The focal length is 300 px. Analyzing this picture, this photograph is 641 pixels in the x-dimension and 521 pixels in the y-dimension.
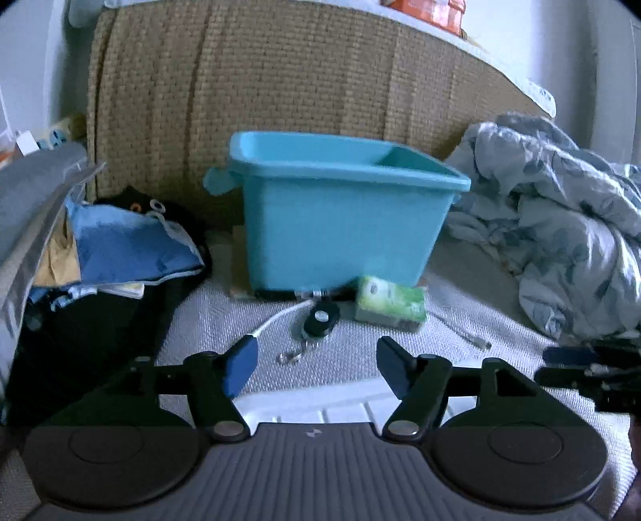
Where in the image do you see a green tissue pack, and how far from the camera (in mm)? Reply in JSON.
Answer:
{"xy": [391, 305], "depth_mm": 295}

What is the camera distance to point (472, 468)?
0.140 feet

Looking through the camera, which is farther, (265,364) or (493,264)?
(493,264)

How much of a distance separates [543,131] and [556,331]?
35.7 centimetres

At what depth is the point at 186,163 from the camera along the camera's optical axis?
1.389ft

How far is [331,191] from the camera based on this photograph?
0.261 m

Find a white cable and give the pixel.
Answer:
(288, 310)

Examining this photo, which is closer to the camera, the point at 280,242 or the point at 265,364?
the point at 265,364

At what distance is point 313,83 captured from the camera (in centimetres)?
42.8

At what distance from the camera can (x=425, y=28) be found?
16.35 inches

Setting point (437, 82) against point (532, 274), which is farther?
point (437, 82)

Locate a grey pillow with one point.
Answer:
(32,192)

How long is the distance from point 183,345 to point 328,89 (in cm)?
43.9

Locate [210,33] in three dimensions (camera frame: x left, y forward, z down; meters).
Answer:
(0.164, 0.335, -0.363)

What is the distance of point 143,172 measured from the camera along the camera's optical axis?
40.7 cm

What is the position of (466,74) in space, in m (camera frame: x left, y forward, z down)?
(-0.326, 0.488, -0.420)

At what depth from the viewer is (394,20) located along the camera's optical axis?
15.57 inches

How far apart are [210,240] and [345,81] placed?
34.7 cm

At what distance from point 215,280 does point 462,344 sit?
0.292 meters

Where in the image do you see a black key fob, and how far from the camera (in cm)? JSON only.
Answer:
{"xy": [321, 319], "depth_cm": 29.0}

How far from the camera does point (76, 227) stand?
0.243 metres

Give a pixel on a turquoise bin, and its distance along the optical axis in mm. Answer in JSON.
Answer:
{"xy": [345, 225], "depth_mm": 288}

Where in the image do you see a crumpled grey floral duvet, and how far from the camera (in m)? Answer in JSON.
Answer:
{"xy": [561, 241], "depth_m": 0.315}
